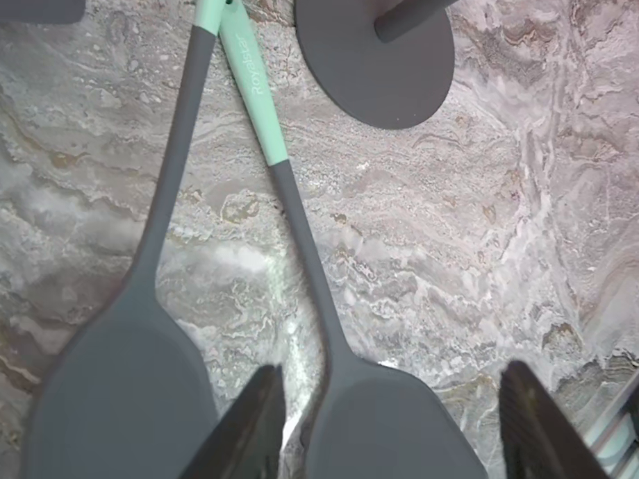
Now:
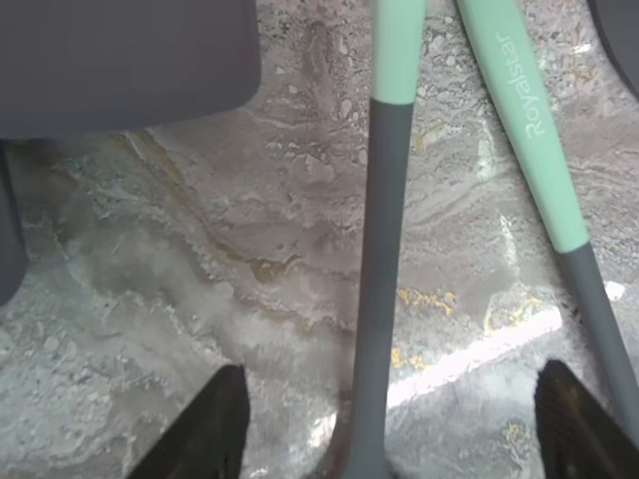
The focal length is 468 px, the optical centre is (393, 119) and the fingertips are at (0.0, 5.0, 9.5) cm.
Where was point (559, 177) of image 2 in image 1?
[271, 119]
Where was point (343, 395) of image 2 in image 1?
[112, 252]
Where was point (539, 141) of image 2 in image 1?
[260, 97]
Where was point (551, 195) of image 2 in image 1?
[267, 130]
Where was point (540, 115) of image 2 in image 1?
[261, 83]
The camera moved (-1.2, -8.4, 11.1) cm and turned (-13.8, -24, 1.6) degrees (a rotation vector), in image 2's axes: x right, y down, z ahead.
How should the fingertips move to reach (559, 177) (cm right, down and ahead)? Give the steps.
Same point in image 1: (271, 119)
Lens distortion: small
Corrected for the turn = (271, 119) rotated by (13.8, 24, -1.6) degrees = (469, 4)
Parallax in y = 4 - 177 = -173 px
Pixels from centre = 4 - 119 = -115 px
Depth = (focal length × move down - pixels from centre × move ahead) / parallax = (468 × (-8.4) - (-115) × 11.1) / (-173) = (-3931.2 - (-1276.5)) / (-173) = -2654.7 / (-173) = 15.3 cm
Right of the camera = (x - centre x) × depth / focal length = (559 - 393) × 15.3 / 468 = 5.4 cm
Down from the camera = (y - centre y) × depth / focal length = (177 - 119) × 15.3 / 468 = 1.9 cm
Offset = (right, down, depth) - fingertips = (5.4, 1.9, 15.3) - (0.0, 5.0, 9.5) = (5.4, -3.1, 5.8) cm
Between the fingers? no
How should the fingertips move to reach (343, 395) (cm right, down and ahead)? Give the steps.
Same point in image 1: (112, 252)
Lens distortion: small
Corrected for the turn = (112, 252) rotated by (13.8, 24, -1.6) degrees = (343, 129)
Parallax in y = 129 - 395 = -266 px
Pixels from centre = 129 - 119 = 10 px
Depth = (focal length × move down - pixels from centre × move ahead) / parallax = (468 × (-8.4) - 10 × 11.1) / (-266) = (-3931.2 - 111) / (-266) = -4042.2 / (-266) = 15.2 cm
Right of the camera ≈ -1.6 cm
Down from the camera ≈ 8.4 cm
Offset = (right, down, depth) - fingertips = (-1.6, 8.4, 15.2) - (0.0, 5.0, 9.5) = (-1.6, 3.4, 5.7) cm
Between the fingers? no
